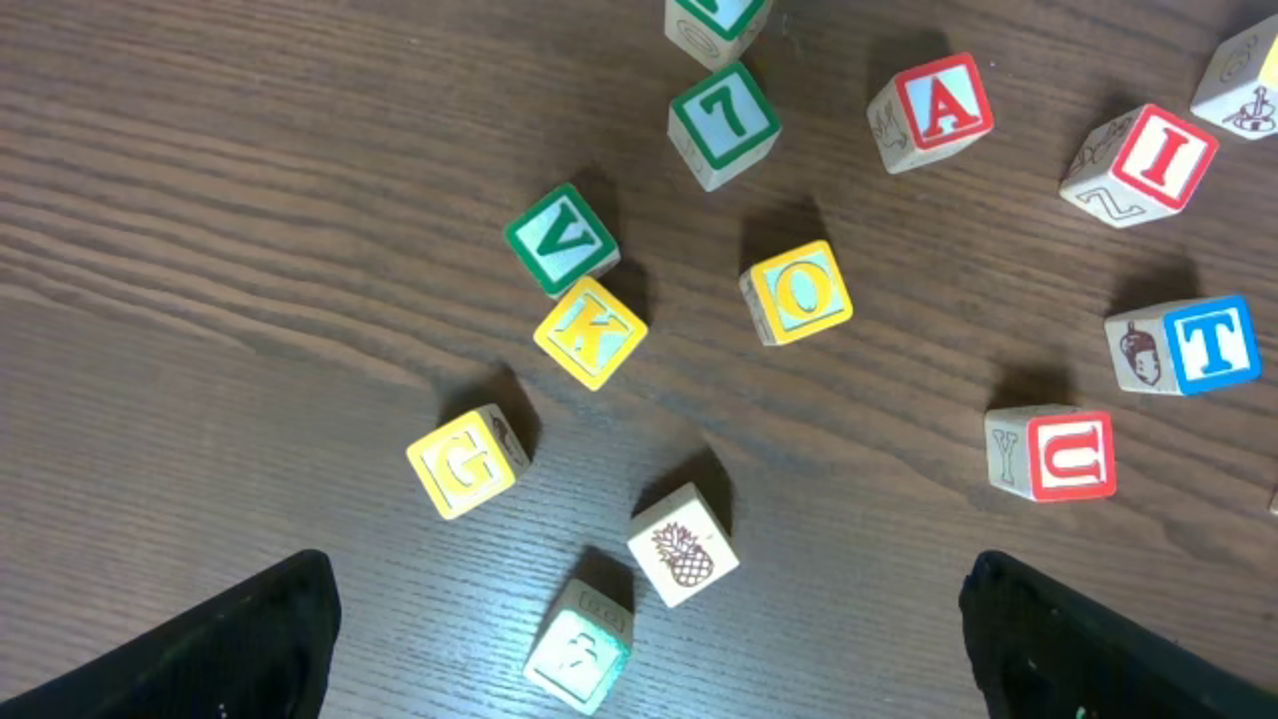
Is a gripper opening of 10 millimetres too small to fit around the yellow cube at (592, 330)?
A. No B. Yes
B
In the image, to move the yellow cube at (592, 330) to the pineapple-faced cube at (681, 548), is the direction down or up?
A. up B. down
B
